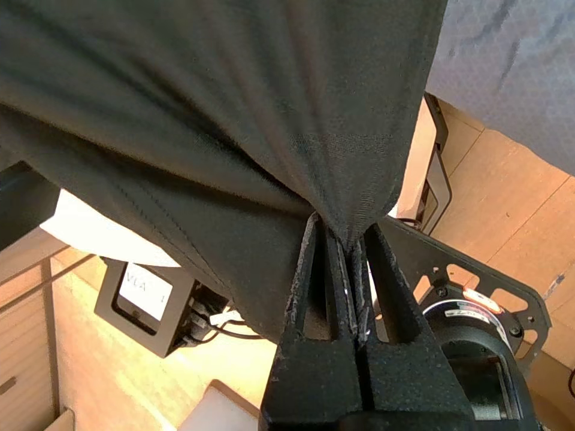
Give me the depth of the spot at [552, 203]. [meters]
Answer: 1.109 m
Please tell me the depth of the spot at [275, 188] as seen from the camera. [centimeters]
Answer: 15.2 cm
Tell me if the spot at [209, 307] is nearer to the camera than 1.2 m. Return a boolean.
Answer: true
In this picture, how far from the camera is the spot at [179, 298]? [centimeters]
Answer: 47.6 cm
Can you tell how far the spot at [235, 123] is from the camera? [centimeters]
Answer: 15.0 cm
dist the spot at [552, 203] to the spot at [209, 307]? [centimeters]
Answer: 109.4 cm
